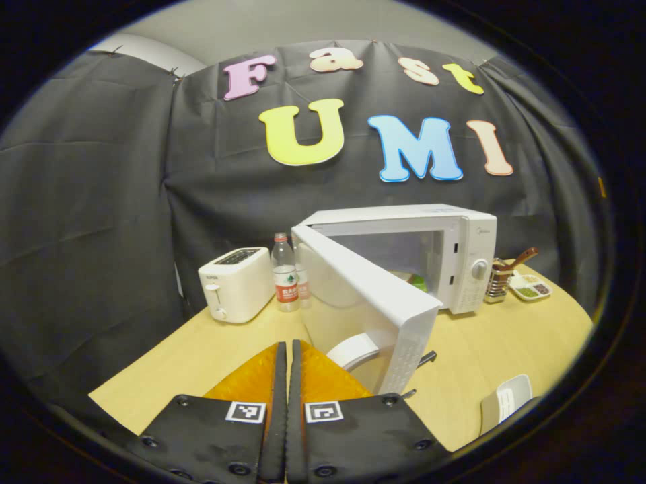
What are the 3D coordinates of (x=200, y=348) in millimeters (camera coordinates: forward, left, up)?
(390, 279, -291)

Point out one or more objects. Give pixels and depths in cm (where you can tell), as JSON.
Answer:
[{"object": "white toaster", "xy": [235, 284], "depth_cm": 48.7}, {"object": "small metal holder", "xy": [497, 282]}, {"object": "food", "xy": [413, 281]}, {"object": "dish", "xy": [529, 288]}, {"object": "microwave door", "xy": [365, 306]}, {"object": "wooden table", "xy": [196, 356], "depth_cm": 35.8}]

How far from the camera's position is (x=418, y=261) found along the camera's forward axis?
1.823ft

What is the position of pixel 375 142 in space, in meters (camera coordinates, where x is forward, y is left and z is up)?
(0.737, -0.216, 0.435)

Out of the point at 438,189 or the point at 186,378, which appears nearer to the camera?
the point at 186,378

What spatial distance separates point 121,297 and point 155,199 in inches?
19.32

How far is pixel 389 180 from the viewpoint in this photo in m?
0.765

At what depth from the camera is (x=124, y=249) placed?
21.12 inches

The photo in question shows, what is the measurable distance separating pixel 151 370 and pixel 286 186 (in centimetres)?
79.5

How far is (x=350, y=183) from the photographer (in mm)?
777

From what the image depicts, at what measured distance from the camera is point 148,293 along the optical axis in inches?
24.47

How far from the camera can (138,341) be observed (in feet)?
1.701

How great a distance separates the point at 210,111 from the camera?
0.734 metres

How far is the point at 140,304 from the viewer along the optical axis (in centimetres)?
57.5

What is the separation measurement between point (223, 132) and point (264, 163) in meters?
0.285

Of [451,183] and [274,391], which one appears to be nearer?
[274,391]

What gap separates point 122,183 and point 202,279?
23.19 inches

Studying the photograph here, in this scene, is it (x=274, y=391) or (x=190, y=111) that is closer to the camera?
(x=274, y=391)
